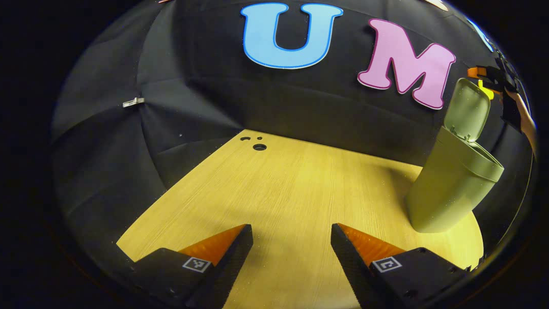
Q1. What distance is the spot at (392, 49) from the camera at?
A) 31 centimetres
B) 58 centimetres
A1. A

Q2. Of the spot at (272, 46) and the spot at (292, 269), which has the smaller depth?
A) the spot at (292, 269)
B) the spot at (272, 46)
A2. A

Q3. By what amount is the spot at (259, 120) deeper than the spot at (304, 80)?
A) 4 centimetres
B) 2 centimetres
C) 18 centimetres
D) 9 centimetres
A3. C

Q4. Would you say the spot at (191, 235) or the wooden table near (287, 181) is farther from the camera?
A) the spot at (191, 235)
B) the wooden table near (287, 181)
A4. B

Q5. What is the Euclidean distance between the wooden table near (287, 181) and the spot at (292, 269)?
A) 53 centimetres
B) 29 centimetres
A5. B

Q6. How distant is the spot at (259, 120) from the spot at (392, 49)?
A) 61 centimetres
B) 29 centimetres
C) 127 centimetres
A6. A

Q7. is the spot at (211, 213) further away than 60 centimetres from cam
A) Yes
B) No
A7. B

